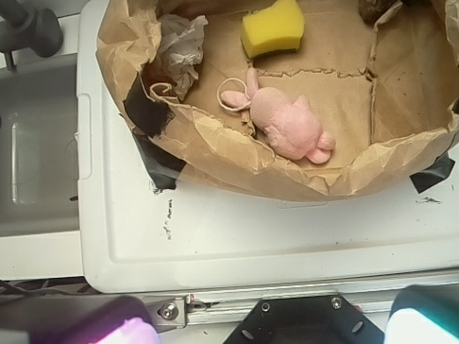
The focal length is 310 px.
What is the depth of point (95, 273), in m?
0.281
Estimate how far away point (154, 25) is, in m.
0.193
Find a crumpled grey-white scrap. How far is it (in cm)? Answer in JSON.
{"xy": [178, 44], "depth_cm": 24.4}
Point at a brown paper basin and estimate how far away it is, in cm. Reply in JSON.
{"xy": [260, 163], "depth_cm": 15.7}
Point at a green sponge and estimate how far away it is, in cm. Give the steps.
Location: (273, 25)
Edge pixels: (242, 30), (304, 19)
Span in the image = √((304 - 242)² + (30 - 19)²) = 63 px
Actual span ≈ 5.4 cm
Depth = focal length · actual span / span in the image = 310 · 5.4 / 63 = 26.6 cm
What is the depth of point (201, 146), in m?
0.166
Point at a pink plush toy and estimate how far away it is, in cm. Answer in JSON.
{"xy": [292, 126], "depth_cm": 24.2}
